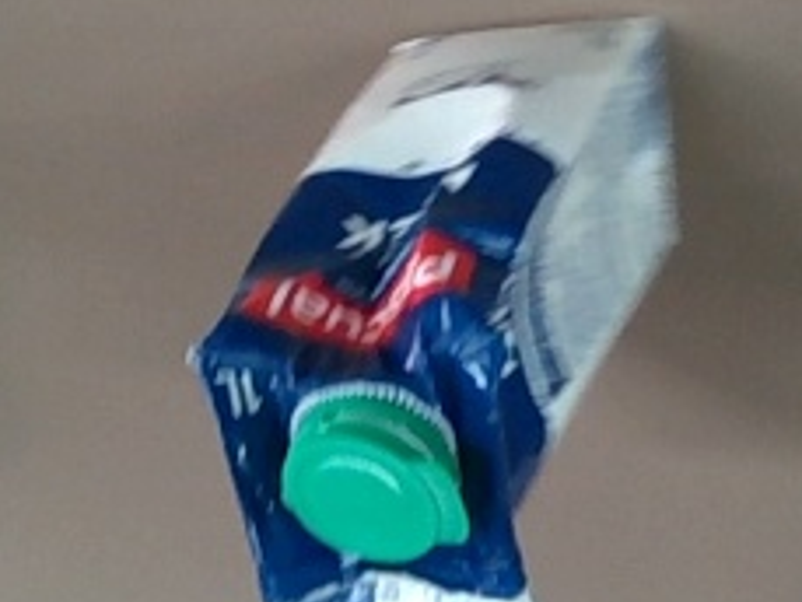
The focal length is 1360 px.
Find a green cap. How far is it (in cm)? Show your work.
Pixel: (372, 484)
Endpoints: (281, 490), (453, 458)
Span in the image = sqrt((453 - 281)**2 + (490 - 458)**2) = 175 px
Real span ~ 3.0 cm
Depth = focal length * real span / span in the image = 1360 * 3.0 / 175 = 23.3 cm
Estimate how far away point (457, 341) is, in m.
0.220
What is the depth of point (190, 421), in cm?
50.1
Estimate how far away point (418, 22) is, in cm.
40.3
